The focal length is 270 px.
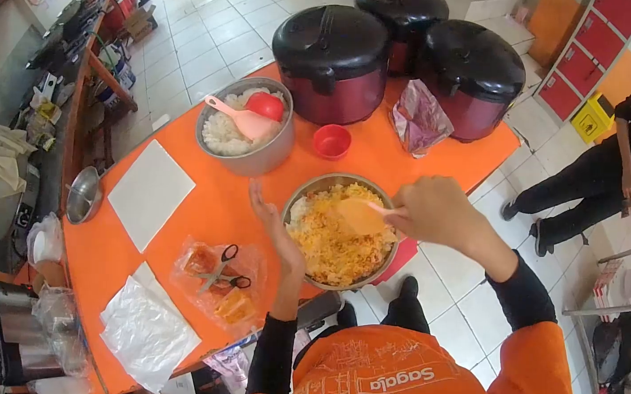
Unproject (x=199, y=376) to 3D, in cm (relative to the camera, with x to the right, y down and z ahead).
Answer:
(-61.5, 92.7, 109.8)

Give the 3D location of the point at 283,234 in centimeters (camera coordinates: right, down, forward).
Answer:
(-4.5, 5.3, 38.0)

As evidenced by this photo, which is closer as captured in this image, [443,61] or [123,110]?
[443,61]

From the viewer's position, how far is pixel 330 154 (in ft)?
2.097

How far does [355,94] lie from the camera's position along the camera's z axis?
59.0 centimetres

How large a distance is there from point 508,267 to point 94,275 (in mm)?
972

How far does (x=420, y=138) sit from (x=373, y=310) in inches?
38.99

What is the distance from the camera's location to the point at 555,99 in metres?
1.544

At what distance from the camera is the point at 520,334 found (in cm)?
23.1

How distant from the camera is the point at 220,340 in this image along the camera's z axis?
53.0 cm

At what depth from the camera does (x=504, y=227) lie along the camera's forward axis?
1424mm

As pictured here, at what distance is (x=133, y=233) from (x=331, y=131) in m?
0.624

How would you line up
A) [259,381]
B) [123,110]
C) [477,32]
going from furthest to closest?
[123,110] > [477,32] > [259,381]

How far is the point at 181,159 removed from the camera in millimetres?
722

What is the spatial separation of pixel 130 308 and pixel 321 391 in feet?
1.956

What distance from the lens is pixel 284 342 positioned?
38.9 centimetres

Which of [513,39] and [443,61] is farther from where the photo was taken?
[513,39]

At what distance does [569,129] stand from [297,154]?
264.1 cm

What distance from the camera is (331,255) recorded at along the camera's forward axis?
524 millimetres

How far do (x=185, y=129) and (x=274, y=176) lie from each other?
0.358 metres

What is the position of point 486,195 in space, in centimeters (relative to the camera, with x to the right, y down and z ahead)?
(105.9, -1.2, 144.9)

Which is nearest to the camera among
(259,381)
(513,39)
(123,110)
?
(259,381)
